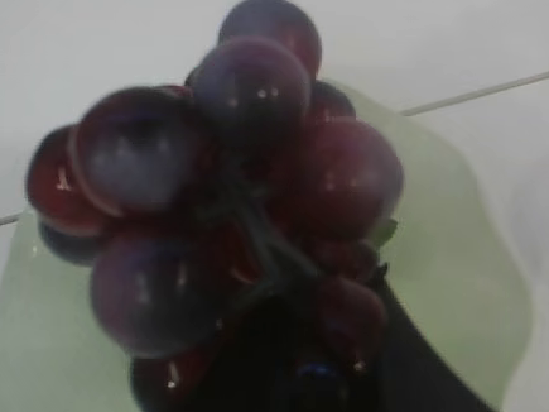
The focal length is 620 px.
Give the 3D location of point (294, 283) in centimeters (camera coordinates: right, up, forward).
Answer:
(0.3, -1.2, 10.1)

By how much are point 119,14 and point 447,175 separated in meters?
0.229

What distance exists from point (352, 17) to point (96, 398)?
25.7 cm

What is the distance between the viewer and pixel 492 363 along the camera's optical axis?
0.292 metres

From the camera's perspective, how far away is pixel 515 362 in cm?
29.2

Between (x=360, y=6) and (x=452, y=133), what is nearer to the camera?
(x=452, y=133)

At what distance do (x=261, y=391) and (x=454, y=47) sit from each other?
0.330 metres

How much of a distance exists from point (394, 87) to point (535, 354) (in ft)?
0.534

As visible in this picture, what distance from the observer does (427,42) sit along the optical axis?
371 millimetres

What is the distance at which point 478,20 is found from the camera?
0.375 metres

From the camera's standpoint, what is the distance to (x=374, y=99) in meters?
0.357

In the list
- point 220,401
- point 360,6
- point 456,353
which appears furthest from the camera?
point 360,6

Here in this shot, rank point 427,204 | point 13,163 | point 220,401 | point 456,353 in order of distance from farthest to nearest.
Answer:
point 13,163
point 427,204
point 456,353
point 220,401

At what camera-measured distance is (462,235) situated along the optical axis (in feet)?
1.043

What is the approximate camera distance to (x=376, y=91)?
35.9cm

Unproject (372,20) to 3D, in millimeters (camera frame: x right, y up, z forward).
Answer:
(62, 116, 380)

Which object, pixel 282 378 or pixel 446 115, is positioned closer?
pixel 282 378

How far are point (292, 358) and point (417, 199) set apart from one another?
24.8 centimetres

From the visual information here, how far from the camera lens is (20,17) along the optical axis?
1.315 feet

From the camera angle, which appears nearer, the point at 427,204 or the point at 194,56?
the point at 427,204

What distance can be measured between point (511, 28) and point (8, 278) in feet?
1.041

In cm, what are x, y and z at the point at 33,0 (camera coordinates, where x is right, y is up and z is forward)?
(-15.5, 13.3, 40.6)

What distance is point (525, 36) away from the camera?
0.368 meters
